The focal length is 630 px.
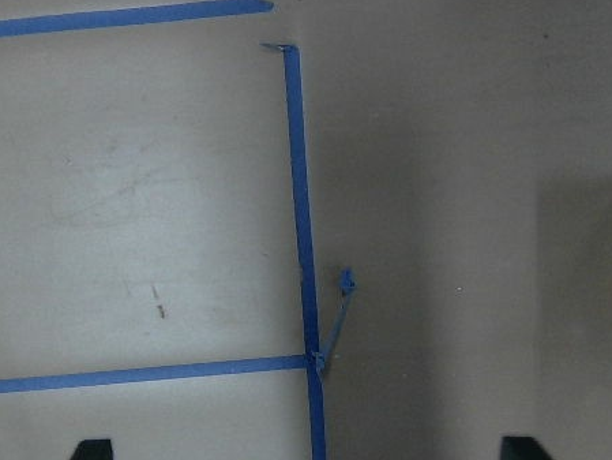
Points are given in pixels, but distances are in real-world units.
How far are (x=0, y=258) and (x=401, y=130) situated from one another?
0.926 ft

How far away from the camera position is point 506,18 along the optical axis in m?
0.406

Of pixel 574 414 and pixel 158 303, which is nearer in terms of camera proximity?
pixel 158 303

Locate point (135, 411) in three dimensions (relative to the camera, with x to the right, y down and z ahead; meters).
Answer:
(-0.121, 0.129, 0.445)

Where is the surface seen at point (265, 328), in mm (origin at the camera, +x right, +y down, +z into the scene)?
(-28, 68, 438)

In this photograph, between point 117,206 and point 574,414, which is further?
point 574,414

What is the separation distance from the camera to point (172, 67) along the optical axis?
1.310ft

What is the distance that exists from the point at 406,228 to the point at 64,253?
0.232 m

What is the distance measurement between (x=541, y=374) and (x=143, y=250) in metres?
0.290

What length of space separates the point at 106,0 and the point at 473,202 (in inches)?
10.65

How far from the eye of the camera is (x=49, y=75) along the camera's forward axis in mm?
395

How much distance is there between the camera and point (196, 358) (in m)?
0.440

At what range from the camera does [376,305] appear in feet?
1.442

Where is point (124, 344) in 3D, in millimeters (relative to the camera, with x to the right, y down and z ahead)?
(-126, 80, 435)

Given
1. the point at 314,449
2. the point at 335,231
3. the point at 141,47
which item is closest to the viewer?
the point at 141,47

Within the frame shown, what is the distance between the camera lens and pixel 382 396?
0.454 metres

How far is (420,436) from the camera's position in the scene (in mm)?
461

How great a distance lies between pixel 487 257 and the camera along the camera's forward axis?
17.21 inches

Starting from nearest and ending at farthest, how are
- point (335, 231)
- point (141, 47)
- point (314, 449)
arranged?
point (141, 47)
point (335, 231)
point (314, 449)

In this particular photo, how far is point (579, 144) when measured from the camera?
1.395 ft

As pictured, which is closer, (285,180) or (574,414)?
(285,180)

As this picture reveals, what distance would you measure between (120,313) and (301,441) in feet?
0.521
